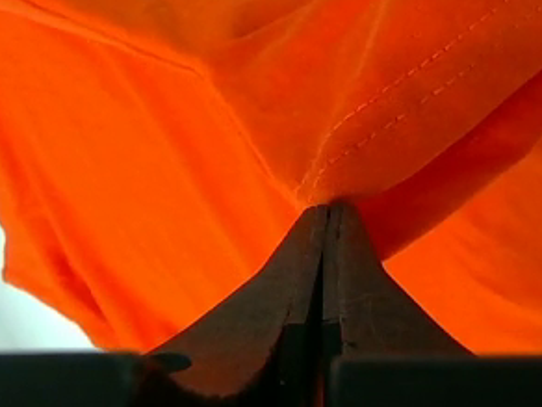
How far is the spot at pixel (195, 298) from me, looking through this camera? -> Roughly 47.3 centimeters.
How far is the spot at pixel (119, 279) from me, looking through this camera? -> Roughly 53.1 centimeters.
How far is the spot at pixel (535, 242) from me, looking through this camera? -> Roughly 26.8 centimeters.
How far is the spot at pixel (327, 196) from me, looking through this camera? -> Roughly 15.4 centimeters.
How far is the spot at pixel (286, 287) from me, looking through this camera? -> Roughly 10.1 centimeters.
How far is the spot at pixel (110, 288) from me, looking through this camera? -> Roughly 53.5 centimeters.
